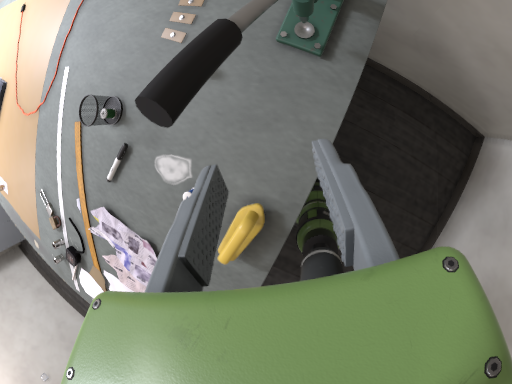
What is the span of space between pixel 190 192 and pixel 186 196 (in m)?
0.01

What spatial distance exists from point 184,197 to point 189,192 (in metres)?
0.02

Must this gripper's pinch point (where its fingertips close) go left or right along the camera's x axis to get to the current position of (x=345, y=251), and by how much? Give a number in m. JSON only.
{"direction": "right", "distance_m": 0.024}

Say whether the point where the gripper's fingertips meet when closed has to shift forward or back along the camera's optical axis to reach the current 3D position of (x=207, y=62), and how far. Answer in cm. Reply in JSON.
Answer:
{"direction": "back", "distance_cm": 2.8}

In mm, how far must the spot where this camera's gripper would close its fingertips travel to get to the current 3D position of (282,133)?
342

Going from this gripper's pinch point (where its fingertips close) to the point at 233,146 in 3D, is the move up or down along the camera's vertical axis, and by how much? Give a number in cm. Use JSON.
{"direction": "up", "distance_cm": 8.0}

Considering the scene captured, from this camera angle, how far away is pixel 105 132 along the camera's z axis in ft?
1.84

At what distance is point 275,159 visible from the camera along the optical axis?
19.11 inches

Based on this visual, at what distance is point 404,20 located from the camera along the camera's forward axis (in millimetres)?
502

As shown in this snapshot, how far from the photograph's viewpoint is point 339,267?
51.2cm

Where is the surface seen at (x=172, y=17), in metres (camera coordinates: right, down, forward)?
(-0.207, -0.432, 0.436)

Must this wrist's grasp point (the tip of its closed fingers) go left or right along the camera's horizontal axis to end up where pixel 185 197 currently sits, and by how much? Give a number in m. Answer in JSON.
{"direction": "left", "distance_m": 0.166}

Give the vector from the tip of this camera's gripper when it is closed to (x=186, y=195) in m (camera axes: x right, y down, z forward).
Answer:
(-0.163, 0.027, 0.359)

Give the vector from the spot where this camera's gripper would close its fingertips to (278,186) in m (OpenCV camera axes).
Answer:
(0.041, 0.008, 0.355)

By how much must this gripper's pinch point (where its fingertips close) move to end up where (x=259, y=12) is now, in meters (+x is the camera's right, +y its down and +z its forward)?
(-0.004, -0.125, 0.003)

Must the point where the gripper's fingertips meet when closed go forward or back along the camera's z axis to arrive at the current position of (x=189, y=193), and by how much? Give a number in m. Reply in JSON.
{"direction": "forward", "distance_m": 0.356}

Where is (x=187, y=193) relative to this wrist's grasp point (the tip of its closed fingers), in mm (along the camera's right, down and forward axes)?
(-160, 23, 357)

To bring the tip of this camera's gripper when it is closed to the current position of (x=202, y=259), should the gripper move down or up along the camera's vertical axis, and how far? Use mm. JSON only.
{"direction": "down", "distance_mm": 48}

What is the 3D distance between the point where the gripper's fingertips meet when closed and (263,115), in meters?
0.35
